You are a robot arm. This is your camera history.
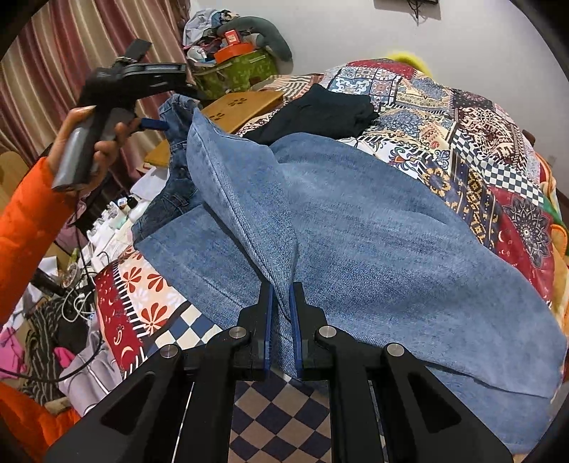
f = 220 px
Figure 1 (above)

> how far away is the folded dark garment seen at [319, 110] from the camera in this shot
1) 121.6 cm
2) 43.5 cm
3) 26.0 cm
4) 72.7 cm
2
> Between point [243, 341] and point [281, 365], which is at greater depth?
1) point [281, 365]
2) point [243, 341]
1
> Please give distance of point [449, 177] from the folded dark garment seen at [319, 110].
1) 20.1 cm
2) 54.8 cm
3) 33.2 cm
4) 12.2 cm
3
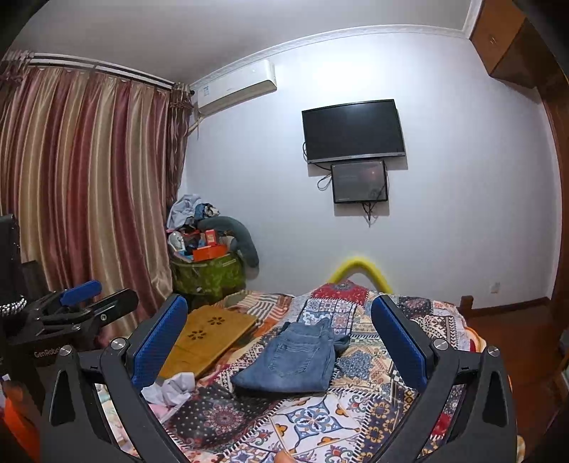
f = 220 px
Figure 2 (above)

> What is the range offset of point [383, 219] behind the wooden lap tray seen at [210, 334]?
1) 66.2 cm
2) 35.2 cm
1
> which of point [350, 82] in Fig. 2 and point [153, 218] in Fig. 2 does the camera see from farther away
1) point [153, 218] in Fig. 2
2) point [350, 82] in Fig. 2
1
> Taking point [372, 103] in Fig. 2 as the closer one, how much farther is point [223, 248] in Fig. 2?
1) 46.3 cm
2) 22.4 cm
1
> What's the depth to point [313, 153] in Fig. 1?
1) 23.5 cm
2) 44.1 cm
1
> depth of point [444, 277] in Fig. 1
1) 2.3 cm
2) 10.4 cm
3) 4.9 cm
2
